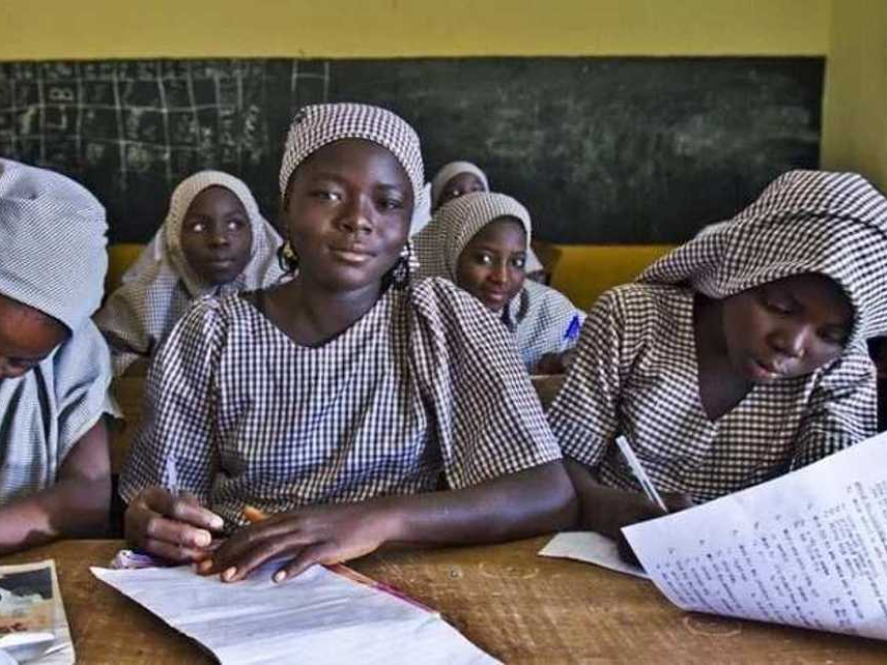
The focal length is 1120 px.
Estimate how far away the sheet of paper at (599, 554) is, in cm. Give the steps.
Endpoints: (538, 551), (647, 575)
Real size ≈ 12.7 cm
Size in the image = √((647 - 538)² + (575 - 551)²) = 112 px
Distance = focal length × real size / size in the image = 1120 × 12.7 / 112 = 127.0 cm
